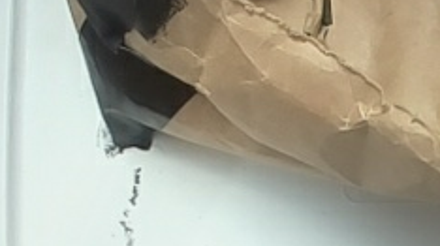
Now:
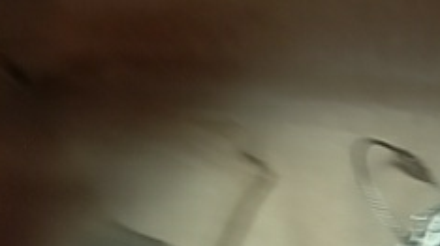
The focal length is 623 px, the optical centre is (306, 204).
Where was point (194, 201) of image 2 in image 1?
out of view
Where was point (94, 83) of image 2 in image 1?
out of view
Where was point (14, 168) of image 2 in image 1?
out of view
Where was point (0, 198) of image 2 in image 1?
out of view
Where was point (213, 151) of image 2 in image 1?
out of view
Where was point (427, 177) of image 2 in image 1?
out of view
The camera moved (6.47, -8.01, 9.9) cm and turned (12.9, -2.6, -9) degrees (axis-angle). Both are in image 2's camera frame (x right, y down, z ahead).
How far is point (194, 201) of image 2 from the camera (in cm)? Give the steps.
In image 1: out of view, so can't triangulate
Depth by eye: about 21.7 cm
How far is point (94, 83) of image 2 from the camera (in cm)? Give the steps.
In image 1: out of view, so can't triangulate
Depth by eye: about 22.9 cm
